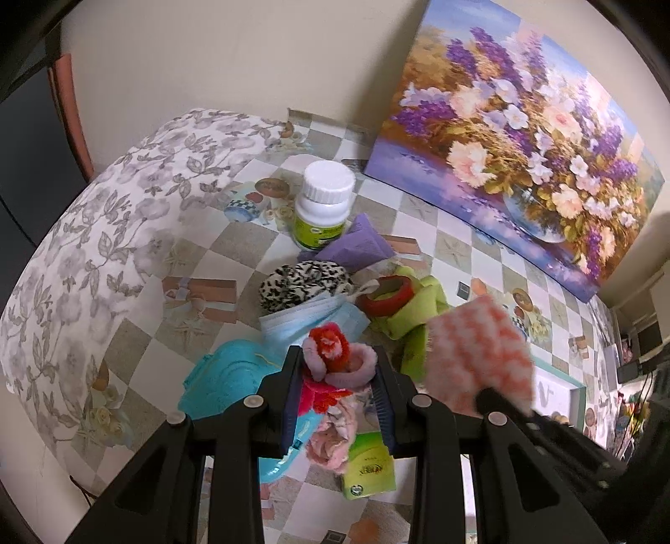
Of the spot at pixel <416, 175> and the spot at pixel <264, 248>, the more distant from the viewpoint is the spot at pixel <416, 175>.
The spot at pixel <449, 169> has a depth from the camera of 0.347 m.
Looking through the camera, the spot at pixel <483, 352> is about 0.148 m away.
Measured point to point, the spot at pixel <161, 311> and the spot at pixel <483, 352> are 0.303 m apart.
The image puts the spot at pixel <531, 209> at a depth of 0.331 m.
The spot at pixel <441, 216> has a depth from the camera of 0.387 m.
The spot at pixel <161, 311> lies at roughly 0.235 m from the camera.
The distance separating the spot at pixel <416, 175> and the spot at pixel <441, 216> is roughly 0.078 m.
